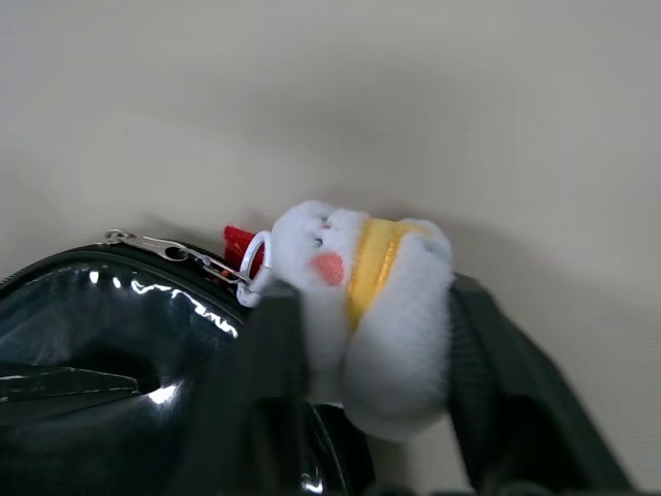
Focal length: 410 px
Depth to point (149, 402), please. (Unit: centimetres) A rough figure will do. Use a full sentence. In this image, the depth of point (149, 402) is roughly 13 centimetres.
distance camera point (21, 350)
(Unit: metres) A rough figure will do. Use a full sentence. In this image, the depth of point (21, 350) is roughly 0.14 metres.
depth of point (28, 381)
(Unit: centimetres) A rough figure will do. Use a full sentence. The estimated depth of point (28, 381) from the camera is 13 centimetres.
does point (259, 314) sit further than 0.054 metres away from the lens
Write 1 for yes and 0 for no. 1
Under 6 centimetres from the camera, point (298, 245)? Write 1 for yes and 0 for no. 0
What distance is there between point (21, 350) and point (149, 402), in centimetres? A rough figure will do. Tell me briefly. Straight-line distance, point (21, 350) to point (149, 402): 5 centimetres.
